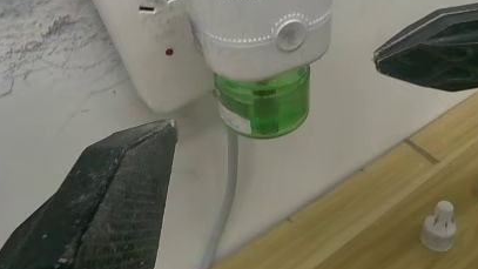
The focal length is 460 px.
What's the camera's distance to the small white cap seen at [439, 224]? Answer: ~36 centimetres.
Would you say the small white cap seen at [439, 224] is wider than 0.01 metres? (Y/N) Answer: Y.
